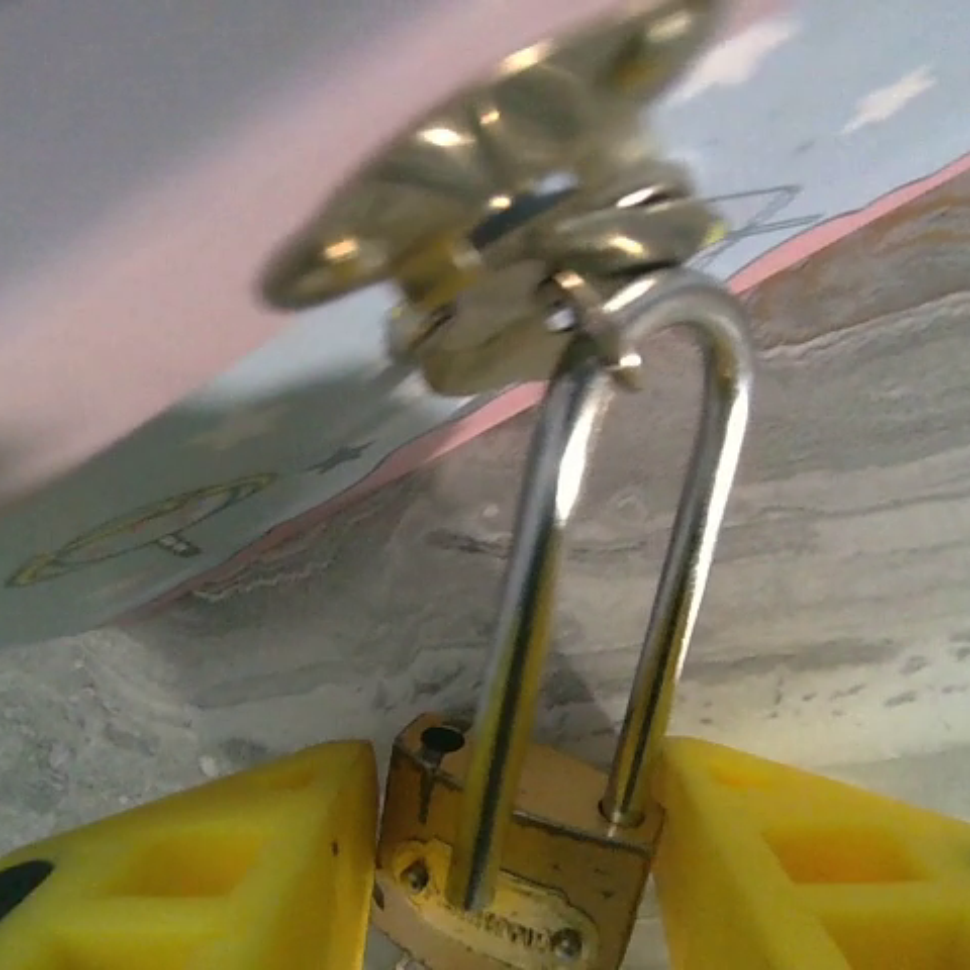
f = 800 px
[request] The padlock near [514, 847] is fixed in place; which horizontal direction should the steel shackle near [671, 298] be shifted to reach it?
[reply] Left
[request] robot gripper, reach the steel shackle near [671, 298]: which vertical image direction?
[reply] Up
